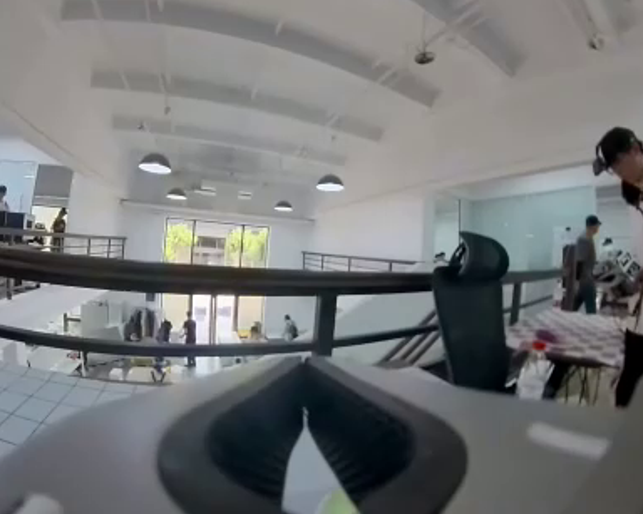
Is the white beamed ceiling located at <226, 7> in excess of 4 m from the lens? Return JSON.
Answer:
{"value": false}
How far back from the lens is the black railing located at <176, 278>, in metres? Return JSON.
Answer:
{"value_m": 0.57}
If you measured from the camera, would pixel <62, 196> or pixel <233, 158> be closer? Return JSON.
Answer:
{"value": "pixel <62, 196>"}
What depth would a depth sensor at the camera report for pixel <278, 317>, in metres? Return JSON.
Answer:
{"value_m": 4.86}
